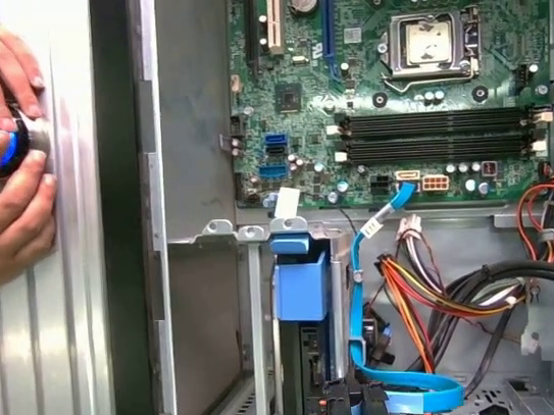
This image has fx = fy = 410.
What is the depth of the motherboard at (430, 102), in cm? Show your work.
Actual size ≈ 24.7 cm
Edge pixels: (232, 102), (550, 102)
Apparent size = 550 - 232 = 318 px
Depth = focal length * actual size / apparent size = 410 * 24.7 / 318 = 31.8 cm
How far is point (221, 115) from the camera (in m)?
0.319
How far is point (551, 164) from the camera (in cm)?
30.4
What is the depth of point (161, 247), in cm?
18.6
